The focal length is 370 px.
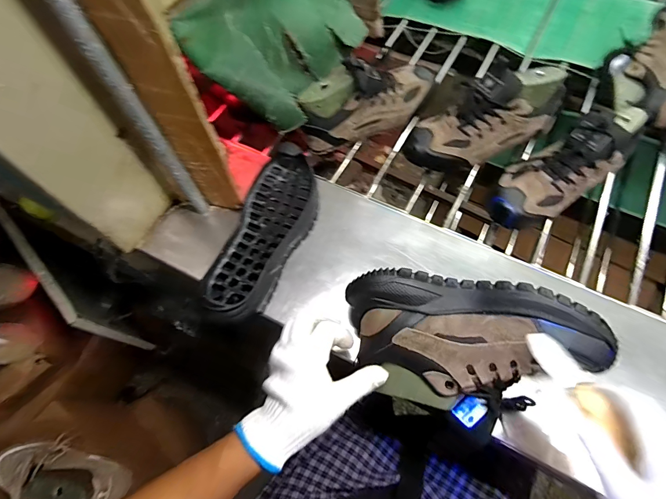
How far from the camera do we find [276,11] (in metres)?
0.59

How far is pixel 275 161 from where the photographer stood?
23.82 inches

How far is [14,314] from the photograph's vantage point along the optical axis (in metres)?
0.83

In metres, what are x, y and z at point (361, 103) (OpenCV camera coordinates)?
(0.048, -0.247, 0.619)

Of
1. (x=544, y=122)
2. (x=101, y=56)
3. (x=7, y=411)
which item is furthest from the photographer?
(x=7, y=411)

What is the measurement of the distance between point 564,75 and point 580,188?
190 millimetres

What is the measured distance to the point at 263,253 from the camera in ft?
1.74

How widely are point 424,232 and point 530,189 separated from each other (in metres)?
0.17

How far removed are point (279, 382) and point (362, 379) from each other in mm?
90

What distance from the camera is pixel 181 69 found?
479mm

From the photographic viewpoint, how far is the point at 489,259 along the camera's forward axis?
53.3cm

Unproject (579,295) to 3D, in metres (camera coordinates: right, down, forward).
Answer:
(0.344, 0.064, 0.512)

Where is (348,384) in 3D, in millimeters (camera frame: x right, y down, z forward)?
(17, 147, 406)

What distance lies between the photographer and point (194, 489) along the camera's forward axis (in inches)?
14.48

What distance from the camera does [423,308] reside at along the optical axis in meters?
0.41

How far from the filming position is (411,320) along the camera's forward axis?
414 millimetres

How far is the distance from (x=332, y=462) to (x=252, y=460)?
0.624ft

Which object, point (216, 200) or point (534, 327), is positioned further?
point (216, 200)

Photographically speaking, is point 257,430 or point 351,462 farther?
point 351,462

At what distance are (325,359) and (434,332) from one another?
124mm

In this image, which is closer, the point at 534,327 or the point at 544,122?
the point at 534,327

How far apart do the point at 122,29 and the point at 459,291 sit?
42.3cm

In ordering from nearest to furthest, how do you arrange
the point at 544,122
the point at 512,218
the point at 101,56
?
the point at 101,56 < the point at 512,218 < the point at 544,122
